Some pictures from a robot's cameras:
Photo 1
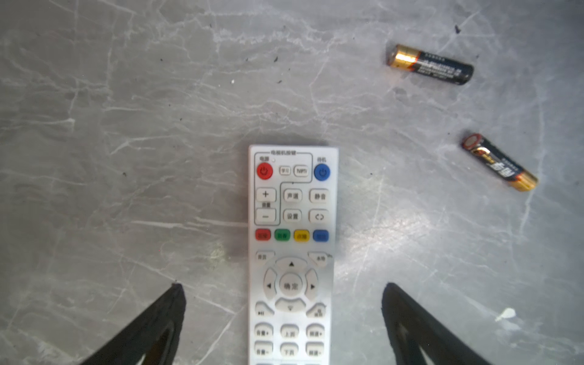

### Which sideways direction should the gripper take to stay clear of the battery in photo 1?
left

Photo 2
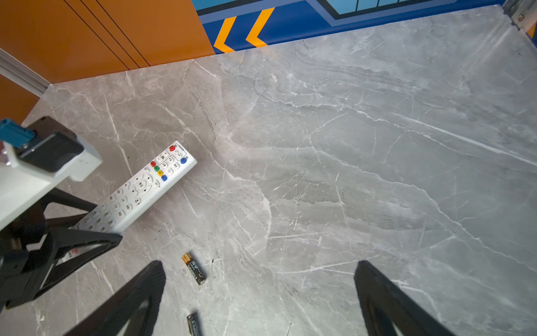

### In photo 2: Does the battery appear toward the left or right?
left

